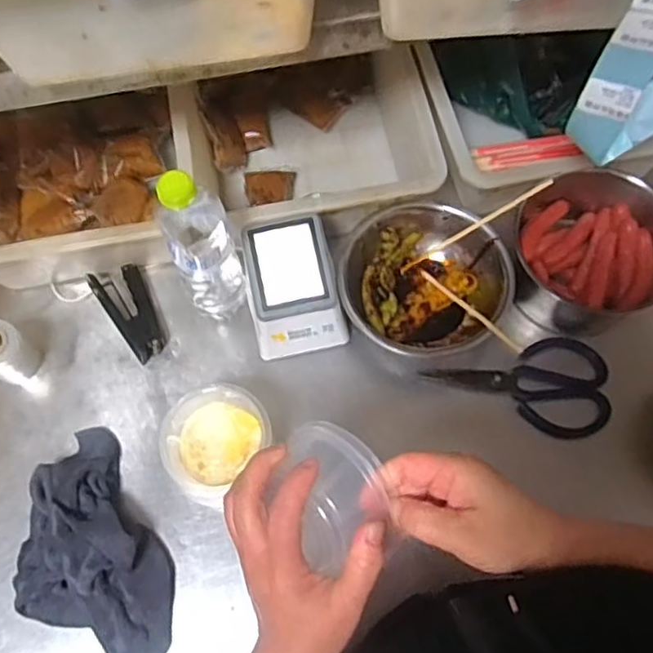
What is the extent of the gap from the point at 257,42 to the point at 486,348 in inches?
16.55

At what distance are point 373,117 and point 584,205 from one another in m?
0.29

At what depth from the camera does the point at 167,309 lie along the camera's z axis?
2.386 feet

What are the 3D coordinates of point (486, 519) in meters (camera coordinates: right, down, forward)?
(0.096, 0.115, 0.374)

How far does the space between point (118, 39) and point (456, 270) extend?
429 millimetres

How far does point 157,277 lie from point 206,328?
3.95 inches

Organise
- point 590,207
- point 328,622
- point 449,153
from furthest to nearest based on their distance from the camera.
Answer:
point 590,207
point 449,153
point 328,622

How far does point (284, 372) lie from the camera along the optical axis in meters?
0.69

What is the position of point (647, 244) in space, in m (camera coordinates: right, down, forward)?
(0.352, -0.090, 0.687)

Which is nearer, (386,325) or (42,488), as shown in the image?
(42,488)

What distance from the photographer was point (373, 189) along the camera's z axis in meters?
0.66

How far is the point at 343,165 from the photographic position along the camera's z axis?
2.624 ft

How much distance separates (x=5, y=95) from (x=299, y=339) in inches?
14.03

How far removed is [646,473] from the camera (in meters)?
0.69

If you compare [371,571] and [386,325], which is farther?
[386,325]

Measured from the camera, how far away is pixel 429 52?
28.13 inches

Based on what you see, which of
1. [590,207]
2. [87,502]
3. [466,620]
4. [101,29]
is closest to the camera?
[466,620]

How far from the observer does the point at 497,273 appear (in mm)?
705

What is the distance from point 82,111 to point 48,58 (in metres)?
0.30

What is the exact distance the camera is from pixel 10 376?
0.67 m

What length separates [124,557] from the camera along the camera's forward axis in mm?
579

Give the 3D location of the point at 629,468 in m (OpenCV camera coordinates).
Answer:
(0.339, 0.159, 0.702)

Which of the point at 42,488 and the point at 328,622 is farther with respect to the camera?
the point at 42,488
